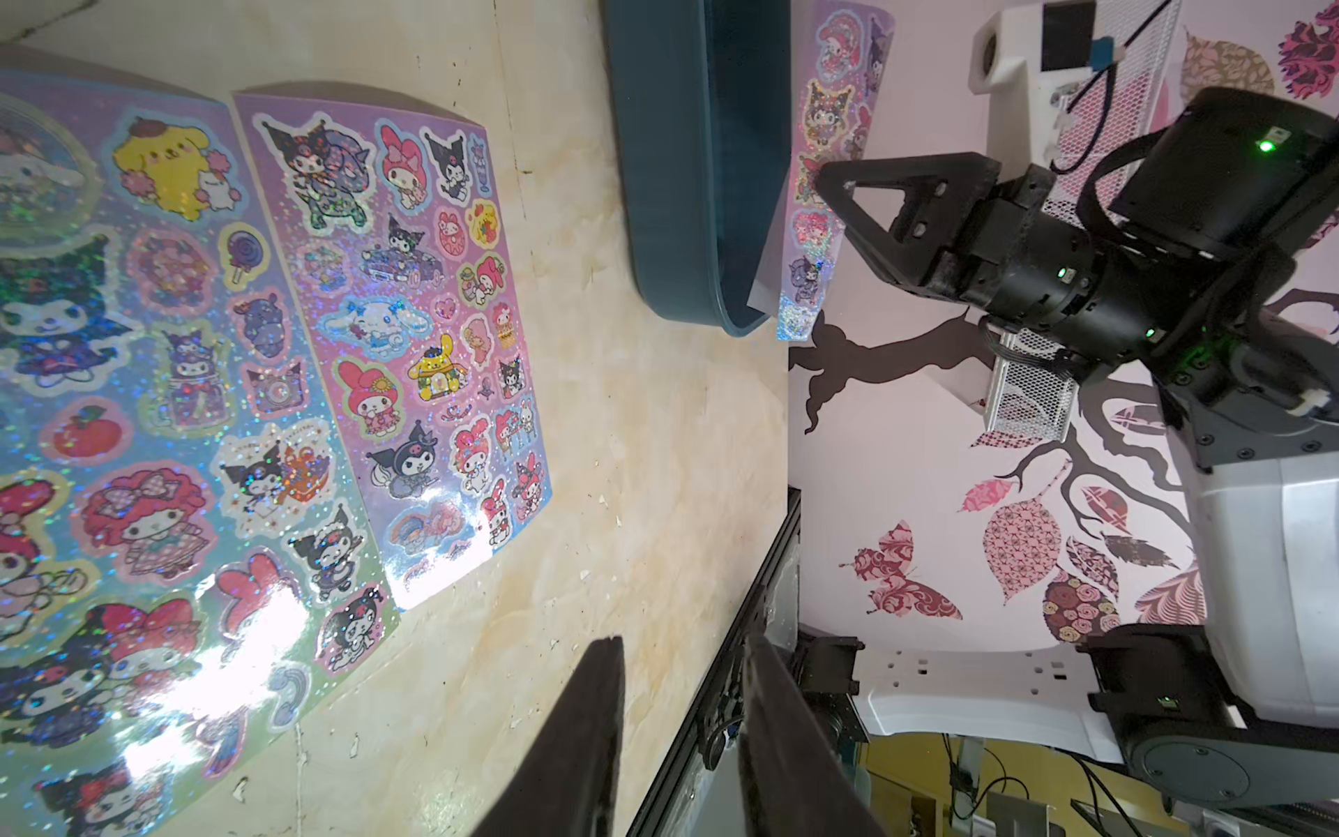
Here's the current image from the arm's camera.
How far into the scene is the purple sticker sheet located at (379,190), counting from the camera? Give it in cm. 16 cm.
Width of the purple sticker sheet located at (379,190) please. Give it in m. 0.08 m.
